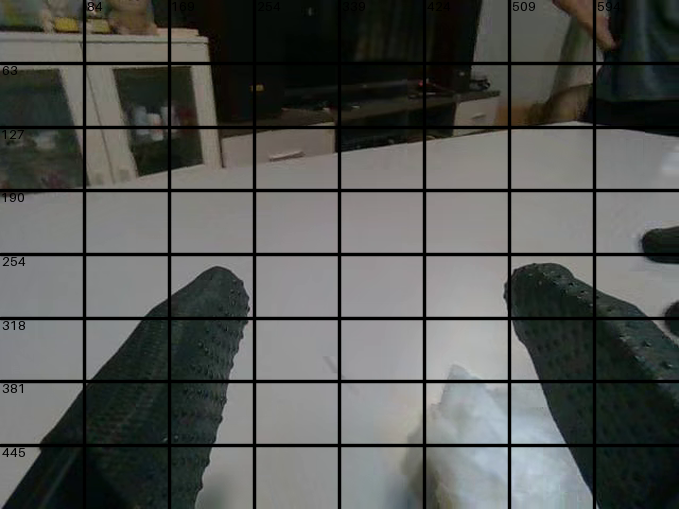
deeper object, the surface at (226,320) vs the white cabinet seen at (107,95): The white cabinet seen at (107,95).
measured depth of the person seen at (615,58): 111.1 cm.
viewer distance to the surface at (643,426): 6.1 cm.
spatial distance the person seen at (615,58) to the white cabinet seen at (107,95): 125.4 cm.
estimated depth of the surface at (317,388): 21.9 cm.
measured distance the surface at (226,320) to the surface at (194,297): 1.1 cm.
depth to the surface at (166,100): 107.7 cm.
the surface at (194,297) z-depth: 8.1 cm.
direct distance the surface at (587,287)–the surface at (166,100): 117.6 cm.
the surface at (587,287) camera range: 8.1 cm.
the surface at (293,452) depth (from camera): 18.6 cm.
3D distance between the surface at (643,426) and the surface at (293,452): 15.3 cm.
